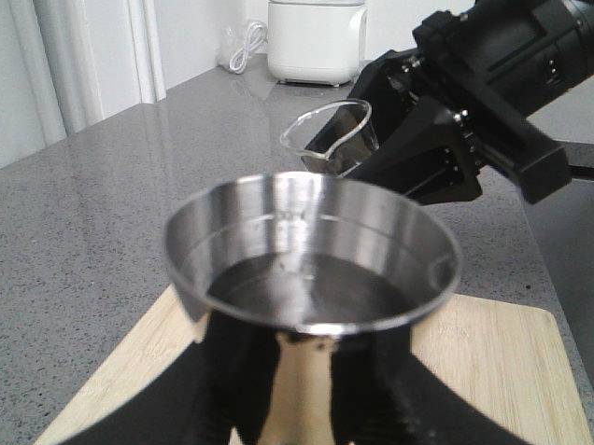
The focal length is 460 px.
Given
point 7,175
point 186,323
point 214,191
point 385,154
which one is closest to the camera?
point 214,191

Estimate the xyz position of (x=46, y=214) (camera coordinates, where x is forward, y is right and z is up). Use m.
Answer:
(0.486, -0.262, 0.009)

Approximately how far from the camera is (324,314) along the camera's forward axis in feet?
0.35

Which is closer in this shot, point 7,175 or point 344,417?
point 344,417

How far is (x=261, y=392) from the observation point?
7.2cm

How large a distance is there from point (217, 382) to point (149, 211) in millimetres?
445

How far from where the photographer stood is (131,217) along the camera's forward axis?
0.48 m

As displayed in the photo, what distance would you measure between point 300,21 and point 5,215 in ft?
2.18

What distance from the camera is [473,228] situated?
479 millimetres

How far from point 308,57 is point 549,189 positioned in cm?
83.7

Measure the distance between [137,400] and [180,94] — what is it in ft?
3.04

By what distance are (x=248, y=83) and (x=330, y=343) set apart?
40.17 inches

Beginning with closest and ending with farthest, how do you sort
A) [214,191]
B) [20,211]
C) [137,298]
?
[214,191]
[137,298]
[20,211]

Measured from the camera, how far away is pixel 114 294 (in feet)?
1.23

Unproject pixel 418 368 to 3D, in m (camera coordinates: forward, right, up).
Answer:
(0.078, 0.020, -0.024)

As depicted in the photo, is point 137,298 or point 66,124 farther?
point 66,124

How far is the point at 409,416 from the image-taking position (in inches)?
2.65

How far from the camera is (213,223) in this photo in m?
0.10

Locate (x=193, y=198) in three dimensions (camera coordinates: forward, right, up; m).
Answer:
(0.093, -0.021, 0.005)

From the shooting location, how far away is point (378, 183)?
8.69 inches

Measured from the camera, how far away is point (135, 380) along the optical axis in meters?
0.28

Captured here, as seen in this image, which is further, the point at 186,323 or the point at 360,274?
the point at 186,323

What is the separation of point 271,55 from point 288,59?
1.78 inches
